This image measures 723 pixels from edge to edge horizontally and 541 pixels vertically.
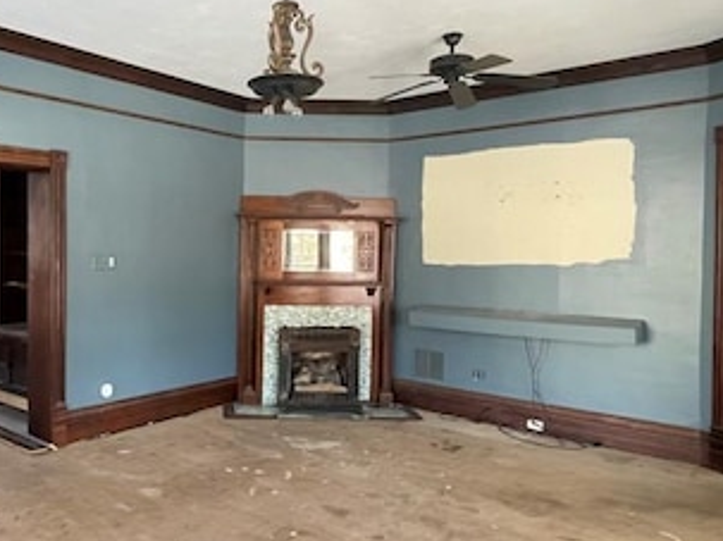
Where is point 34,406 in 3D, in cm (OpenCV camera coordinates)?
(-252, 105, 436)

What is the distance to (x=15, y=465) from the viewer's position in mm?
3811

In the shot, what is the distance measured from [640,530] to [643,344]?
180cm

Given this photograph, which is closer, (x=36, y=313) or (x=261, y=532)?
(x=261, y=532)

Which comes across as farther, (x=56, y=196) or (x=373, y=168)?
(x=373, y=168)

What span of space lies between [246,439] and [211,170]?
7.98 ft

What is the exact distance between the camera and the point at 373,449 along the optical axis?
4.77 metres

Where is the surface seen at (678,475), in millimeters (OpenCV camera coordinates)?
(2013, 1361, 4722)

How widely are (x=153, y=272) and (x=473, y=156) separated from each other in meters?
3.01

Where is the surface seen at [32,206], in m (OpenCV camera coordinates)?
(-2.49, -0.49, 4.23)

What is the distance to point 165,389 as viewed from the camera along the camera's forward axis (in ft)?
17.0

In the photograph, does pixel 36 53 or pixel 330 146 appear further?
pixel 330 146

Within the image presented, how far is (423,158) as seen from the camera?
20.0 ft

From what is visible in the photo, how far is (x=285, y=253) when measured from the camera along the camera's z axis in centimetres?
584

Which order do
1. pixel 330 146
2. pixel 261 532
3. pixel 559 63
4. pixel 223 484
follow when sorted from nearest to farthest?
pixel 261 532
pixel 223 484
pixel 559 63
pixel 330 146

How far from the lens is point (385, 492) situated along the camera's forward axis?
392cm

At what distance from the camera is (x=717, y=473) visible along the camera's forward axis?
481cm

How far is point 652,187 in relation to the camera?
517 cm

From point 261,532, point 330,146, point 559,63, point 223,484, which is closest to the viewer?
point 261,532

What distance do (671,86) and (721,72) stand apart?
11.8 inches

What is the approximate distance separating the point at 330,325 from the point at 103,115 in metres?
2.80

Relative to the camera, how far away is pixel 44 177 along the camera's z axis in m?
4.18

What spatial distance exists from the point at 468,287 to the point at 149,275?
285cm
